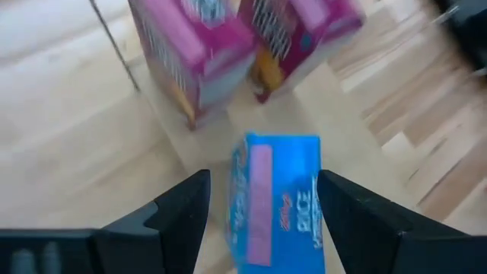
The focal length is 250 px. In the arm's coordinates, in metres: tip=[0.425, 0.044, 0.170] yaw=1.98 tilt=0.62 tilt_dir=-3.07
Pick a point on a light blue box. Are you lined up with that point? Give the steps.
Light blue box: pixel (278, 201)
Where the gripper would land, going straight down: (261, 183)
Gap right in the picture ≈ 0.006 m
Gap up in the picture ≈ -0.008 m
Picture right, in the arm's axes = (cos(yaw), sin(yaw)) = (cos(1.98), sin(1.98)) = (-0.398, 0.917)
Picture up, in the arm's axes = (-sin(yaw), cos(yaw)) = (-0.917, -0.398)
Move = gap right · picture right + gap up · picture up = 0.006 · (-0.398, 0.917) + (-0.008) · (-0.917, -0.398) = (0.005, 0.009) m
Target = tip + move = (0.425, 0.044) + (0.005, 0.009) = (0.430, 0.053) m
Length of the move = √(0.005² + 0.009²) = 0.010 m
Lined up (within 0.02 m)? 0.010 < 0.02, so yes
